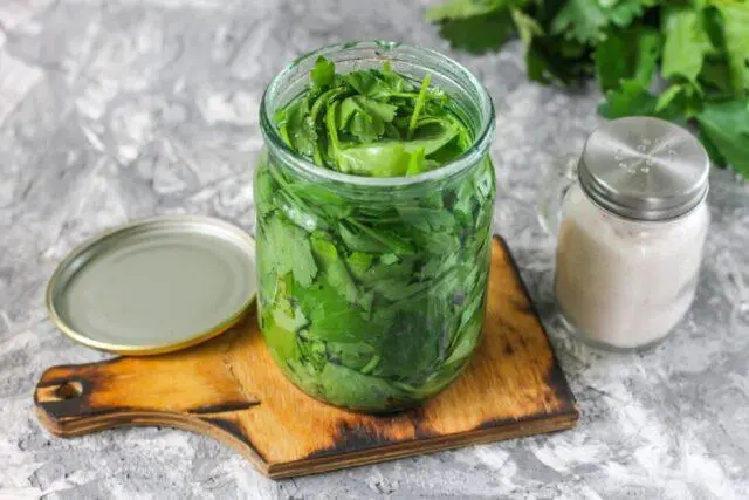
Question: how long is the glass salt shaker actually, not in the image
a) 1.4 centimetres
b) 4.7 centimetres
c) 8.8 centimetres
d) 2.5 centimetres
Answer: c) 8.8 centimetres

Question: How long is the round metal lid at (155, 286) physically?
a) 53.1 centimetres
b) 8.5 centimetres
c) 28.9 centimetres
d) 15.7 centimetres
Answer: b) 8.5 centimetres

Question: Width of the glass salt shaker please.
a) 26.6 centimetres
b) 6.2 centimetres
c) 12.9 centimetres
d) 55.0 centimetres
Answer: b) 6.2 centimetres

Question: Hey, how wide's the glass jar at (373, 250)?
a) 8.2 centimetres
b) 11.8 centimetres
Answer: a) 8.2 centimetres

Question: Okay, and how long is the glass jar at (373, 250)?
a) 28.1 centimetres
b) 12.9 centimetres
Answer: b) 12.9 centimetres

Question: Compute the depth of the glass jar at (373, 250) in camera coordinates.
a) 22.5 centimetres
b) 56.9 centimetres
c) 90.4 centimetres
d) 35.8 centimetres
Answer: b) 56.9 centimetres

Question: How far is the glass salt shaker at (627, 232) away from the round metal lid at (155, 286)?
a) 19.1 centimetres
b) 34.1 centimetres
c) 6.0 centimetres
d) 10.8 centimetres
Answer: a) 19.1 centimetres

